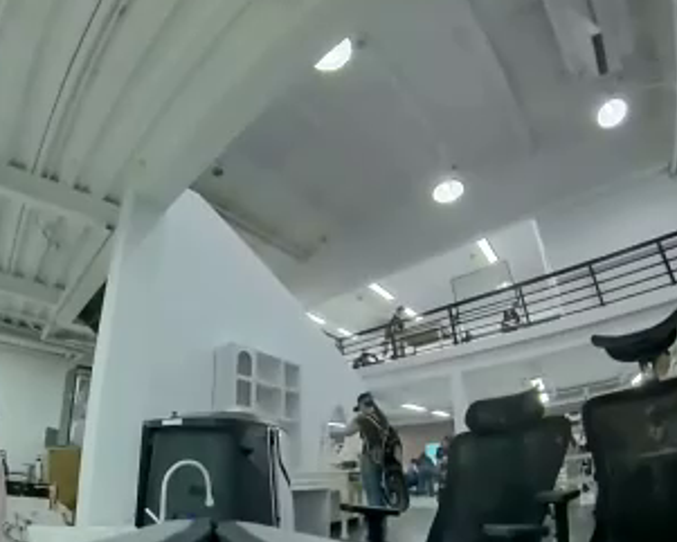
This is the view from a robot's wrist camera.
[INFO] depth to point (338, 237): 8.0 m
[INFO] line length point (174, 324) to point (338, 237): 5.6 m
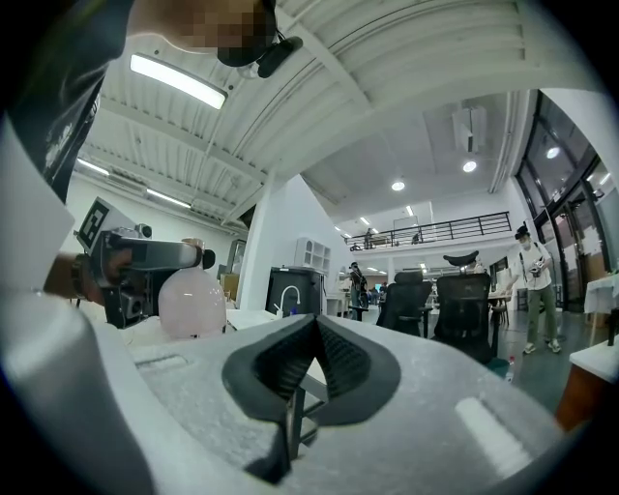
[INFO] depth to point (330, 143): 1.4 m
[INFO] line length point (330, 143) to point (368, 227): 8.2 m
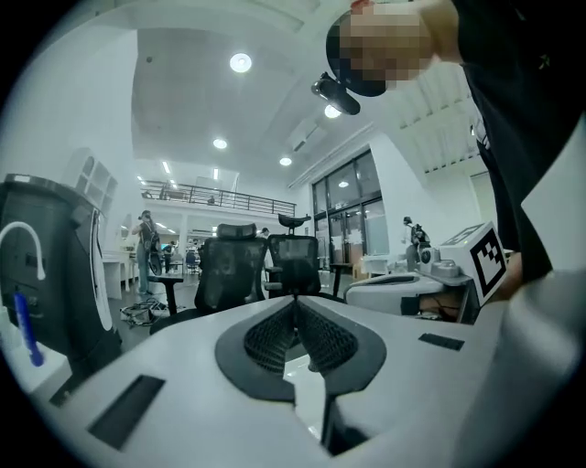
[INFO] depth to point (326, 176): 6.3 m
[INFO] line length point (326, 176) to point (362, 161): 1.9 m
